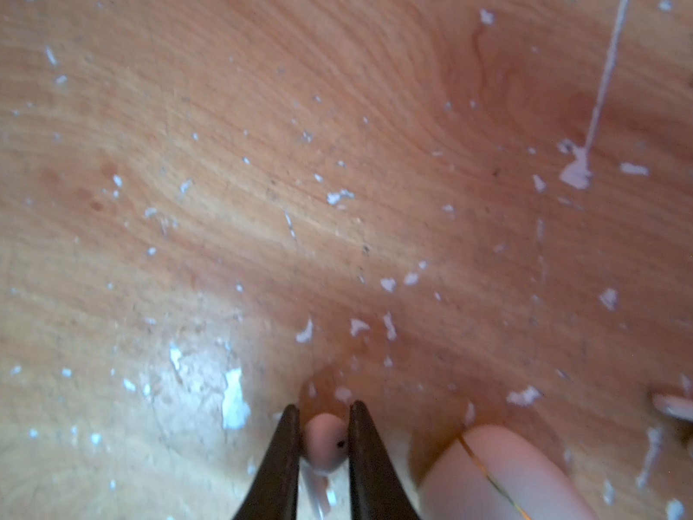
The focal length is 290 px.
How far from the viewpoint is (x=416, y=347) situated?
0.343 ft

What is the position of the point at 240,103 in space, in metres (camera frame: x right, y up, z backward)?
(-0.035, 0.048, -0.093)

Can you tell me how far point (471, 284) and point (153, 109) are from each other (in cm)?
12.1

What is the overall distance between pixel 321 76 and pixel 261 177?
0.037 m

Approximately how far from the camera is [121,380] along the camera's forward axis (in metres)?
0.094

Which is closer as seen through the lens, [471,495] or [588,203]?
[471,495]

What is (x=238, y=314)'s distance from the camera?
9.7 centimetres

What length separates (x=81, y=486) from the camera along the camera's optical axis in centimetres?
9.5

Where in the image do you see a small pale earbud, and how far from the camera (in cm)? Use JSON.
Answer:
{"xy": [325, 443], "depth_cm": 9.1}

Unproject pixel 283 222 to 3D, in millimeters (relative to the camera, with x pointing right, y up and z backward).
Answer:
(-22, 12, -97)

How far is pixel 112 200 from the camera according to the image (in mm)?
90

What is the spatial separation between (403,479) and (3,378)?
0.141 metres

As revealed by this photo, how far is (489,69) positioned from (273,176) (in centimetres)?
8.1

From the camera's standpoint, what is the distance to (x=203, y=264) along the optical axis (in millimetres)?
95

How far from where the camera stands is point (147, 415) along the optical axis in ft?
0.314

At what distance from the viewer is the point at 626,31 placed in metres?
0.107
